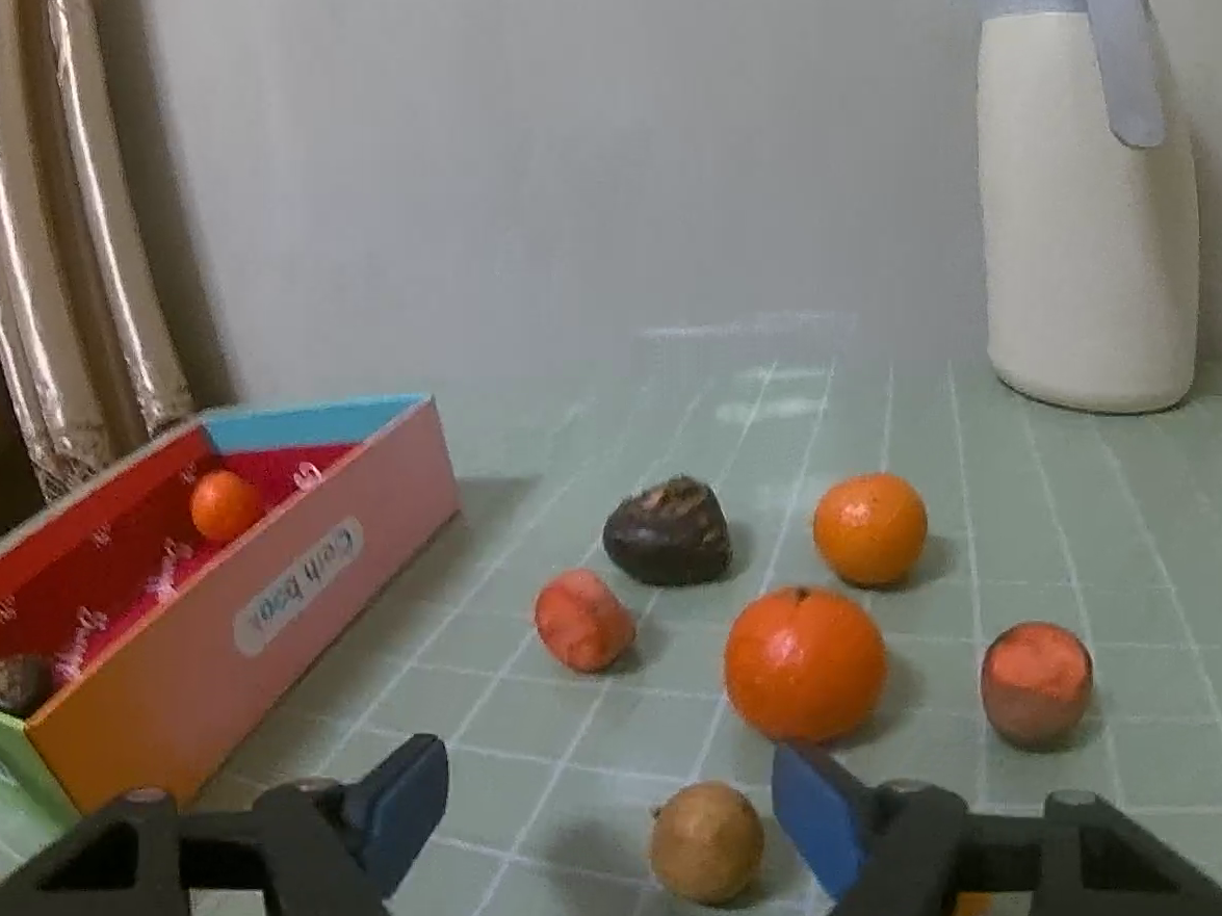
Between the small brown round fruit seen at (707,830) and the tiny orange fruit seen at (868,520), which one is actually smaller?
small brown round fruit
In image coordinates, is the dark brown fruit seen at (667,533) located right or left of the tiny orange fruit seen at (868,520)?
left
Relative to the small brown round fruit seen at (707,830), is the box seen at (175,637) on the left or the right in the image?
left
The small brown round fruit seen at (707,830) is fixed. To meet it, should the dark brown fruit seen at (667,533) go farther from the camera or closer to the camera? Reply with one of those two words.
closer
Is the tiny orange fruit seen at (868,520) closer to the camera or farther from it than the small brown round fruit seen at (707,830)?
farther
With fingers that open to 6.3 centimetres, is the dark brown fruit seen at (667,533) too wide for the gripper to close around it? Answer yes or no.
no
